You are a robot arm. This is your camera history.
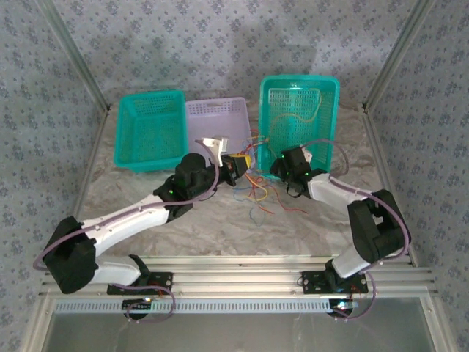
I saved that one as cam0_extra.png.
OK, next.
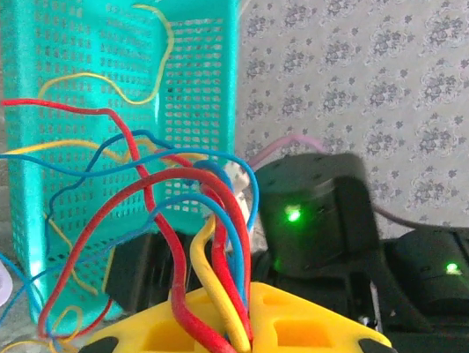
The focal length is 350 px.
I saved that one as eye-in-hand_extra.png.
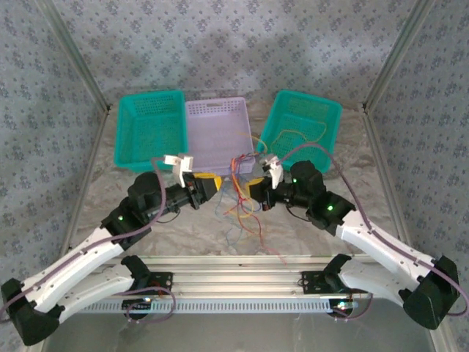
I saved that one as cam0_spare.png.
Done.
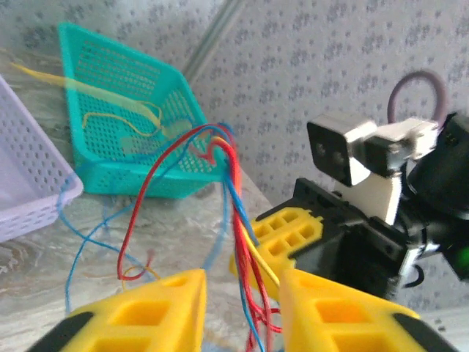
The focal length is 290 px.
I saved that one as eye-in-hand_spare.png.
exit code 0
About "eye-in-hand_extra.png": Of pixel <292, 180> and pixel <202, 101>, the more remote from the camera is pixel <202, 101>.
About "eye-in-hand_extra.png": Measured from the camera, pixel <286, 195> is 7.5 inches away.
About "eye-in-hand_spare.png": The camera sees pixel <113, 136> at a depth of 21.4 inches.
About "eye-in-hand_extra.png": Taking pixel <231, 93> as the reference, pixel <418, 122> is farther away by 6.4 inches.
